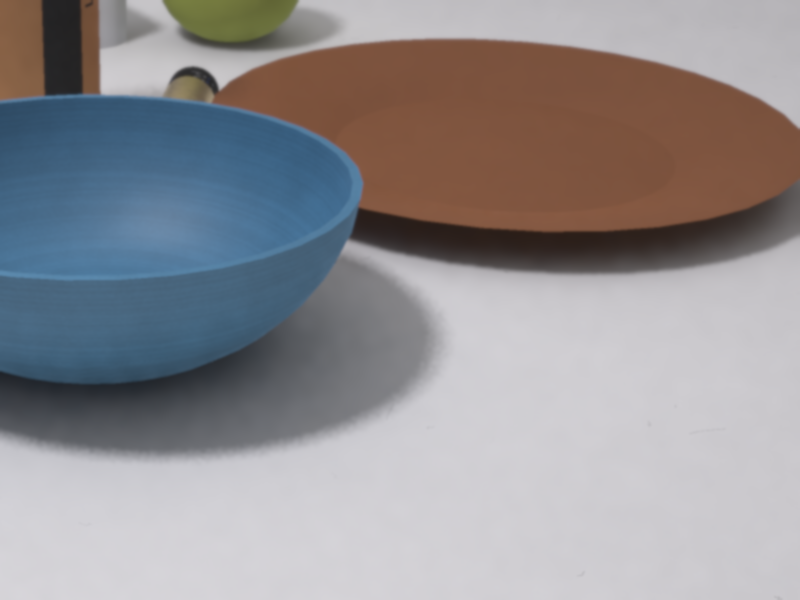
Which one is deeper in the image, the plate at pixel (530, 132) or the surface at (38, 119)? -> the plate at pixel (530, 132)
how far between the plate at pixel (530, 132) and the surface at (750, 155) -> 0.091 meters
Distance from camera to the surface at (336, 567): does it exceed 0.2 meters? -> yes
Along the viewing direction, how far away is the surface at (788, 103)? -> 0.798 meters
